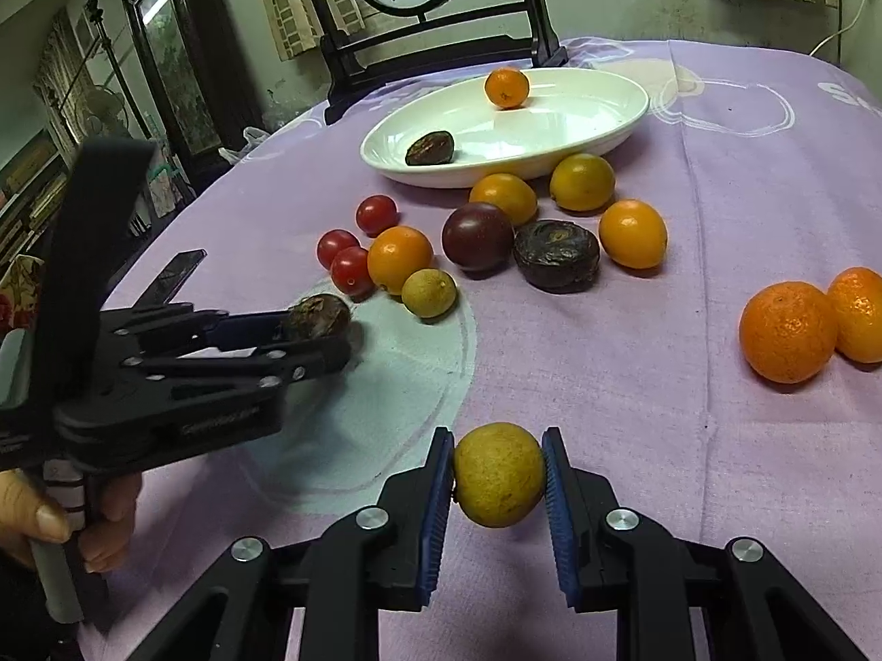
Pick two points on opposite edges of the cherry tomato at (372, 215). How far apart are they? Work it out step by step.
Physical size: about 3.1 cm
Opposite edges: (357, 225), (395, 203)
Apparent size = sqrt((395 - 357)^2 + (225 - 203)^2) = 44 px
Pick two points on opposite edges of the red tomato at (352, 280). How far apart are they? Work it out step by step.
Physical size: about 3.1 cm
Opposite edges: (345, 248), (356, 299)
Apparent size = sqrt((356 - 345)^2 + (299 - 248)^2) = 52 px
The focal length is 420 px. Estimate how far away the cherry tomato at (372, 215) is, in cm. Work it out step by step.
Distance from the camera = focal length * physical size / apparent size = 420 * 3.1 / 44 = 29.6 cm
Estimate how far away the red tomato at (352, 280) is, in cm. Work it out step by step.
Distance from the camera = focal length * physical size / apparent size = 420 * 3.1 / 52 = 25.0 cm
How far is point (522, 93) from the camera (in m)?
0.375
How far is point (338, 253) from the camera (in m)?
0.242
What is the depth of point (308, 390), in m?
0.205
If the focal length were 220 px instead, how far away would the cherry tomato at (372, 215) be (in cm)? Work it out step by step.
Distance from the camera = focal length * physical size / apparent size = 220 * 3.1 / 44 = 15.5 cm
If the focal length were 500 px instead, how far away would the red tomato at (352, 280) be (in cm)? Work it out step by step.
Distance from the camera = focal length * physical size / apparent size = 500 * 3.1 / 52 = 29.8 cm
